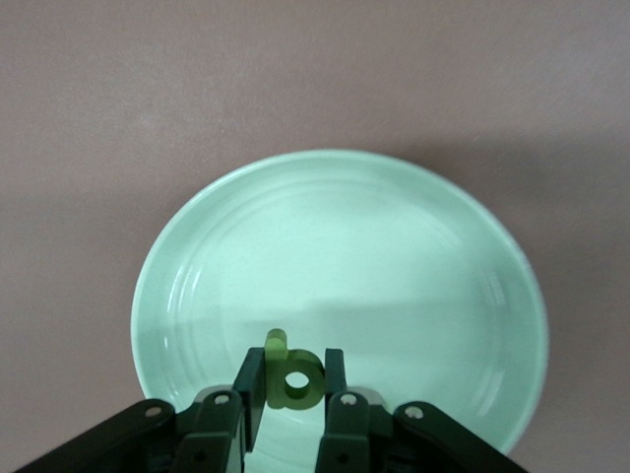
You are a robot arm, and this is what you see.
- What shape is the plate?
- Round
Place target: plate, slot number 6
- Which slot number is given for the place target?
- Slot 6
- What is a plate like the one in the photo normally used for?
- It is normally used for serving or holding food.
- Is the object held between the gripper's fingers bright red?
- No, the object between the gripper's fingers is green.
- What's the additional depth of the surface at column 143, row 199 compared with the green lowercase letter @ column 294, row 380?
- By about 0.031 m.
